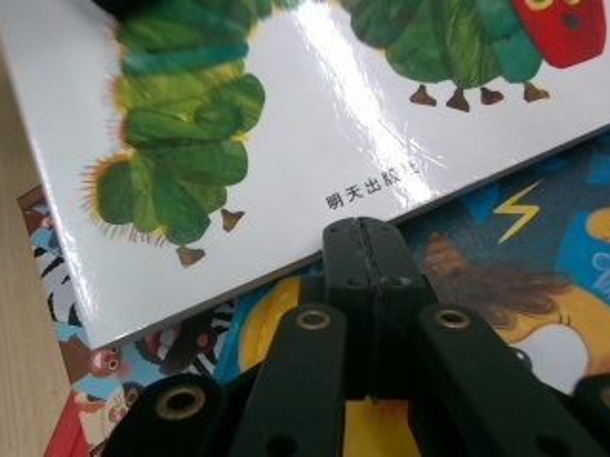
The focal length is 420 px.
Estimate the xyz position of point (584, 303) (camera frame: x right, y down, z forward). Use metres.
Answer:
(0.066, 0.018, 0.095)

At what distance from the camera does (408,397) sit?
7.5 centimetres

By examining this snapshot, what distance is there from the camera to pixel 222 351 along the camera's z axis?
0.372 feet

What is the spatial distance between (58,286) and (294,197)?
0.099 m

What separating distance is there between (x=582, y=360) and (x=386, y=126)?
71 millimetres

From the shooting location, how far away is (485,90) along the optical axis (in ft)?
0.340

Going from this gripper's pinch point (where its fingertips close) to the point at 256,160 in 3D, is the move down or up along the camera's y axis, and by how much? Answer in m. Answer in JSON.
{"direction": "up", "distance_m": 0.026}

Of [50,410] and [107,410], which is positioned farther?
[50,410]

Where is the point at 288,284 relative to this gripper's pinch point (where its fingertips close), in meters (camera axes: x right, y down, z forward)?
(-0.018, 0.007, 0.003)

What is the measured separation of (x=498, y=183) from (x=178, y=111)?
91 mm

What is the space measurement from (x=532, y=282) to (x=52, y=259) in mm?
158

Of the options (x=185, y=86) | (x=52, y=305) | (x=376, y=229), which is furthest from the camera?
(x=52, y=305)

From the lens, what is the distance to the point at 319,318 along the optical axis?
68 millimetres

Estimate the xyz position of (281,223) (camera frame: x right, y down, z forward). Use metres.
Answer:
(-0.006, -0.001, 0.100)

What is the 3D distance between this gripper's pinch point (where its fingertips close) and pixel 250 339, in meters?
0.036

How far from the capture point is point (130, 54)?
0.396ft

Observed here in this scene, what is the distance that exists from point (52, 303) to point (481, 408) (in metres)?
0.144

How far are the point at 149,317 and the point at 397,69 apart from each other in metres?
0.088

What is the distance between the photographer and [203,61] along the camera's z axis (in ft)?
0.382

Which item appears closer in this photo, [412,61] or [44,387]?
[412,61]

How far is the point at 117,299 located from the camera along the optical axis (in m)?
0.099

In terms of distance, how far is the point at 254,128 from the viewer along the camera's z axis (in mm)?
108

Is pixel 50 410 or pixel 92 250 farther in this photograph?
pixel 50 410

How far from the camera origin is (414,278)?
0.072 m

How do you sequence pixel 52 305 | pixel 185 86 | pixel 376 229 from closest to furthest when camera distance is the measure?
pixel 376 229
pixel 185 86
pixel 52 305

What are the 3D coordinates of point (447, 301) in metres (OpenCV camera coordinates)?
(0.036, 0.019, 0.103)

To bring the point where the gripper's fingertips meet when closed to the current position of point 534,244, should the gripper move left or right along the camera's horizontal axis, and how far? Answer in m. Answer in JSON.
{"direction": "right", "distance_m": 0.046}
